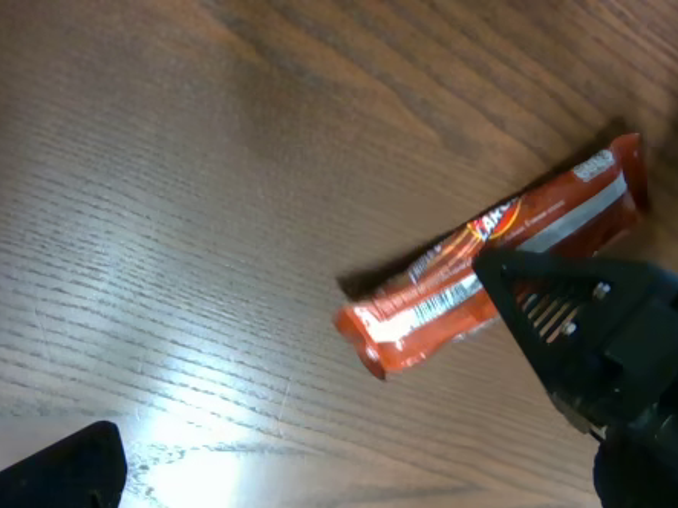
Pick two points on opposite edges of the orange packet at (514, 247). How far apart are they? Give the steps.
Real size ≈ 17.4 cm
Edges: (357, 350), (643, 164)
Size in the image = √((643 − 357)² + (350 − 164)²) = 341 px
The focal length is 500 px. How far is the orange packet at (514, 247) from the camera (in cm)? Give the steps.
Distance = focal length × real size / size in the image = 500 × 17.4 / 341 = 25.5 cm
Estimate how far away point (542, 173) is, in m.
0.26
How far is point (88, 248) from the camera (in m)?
0.22
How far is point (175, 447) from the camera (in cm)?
26.3
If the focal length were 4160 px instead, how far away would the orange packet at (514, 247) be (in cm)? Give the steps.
Distance = focal length × real size / size in the image = 4160 × 17.4 / 341 = 212.3 cm
